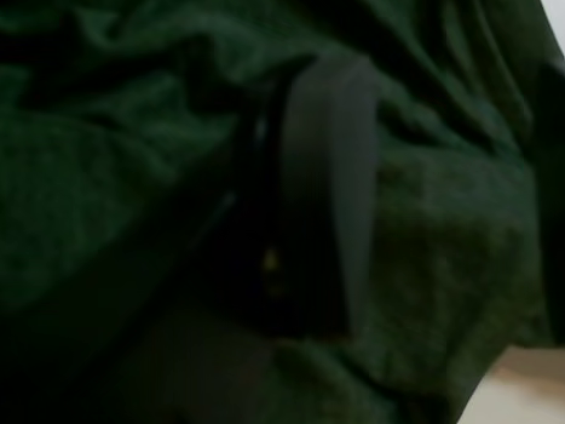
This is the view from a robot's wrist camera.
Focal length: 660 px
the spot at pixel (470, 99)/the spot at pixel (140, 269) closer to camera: The spot at pixel (140, 269)
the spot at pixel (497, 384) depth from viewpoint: 20.3 cm
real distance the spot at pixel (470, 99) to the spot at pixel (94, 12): 10.6 cm
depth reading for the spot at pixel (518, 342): 19.1 cm
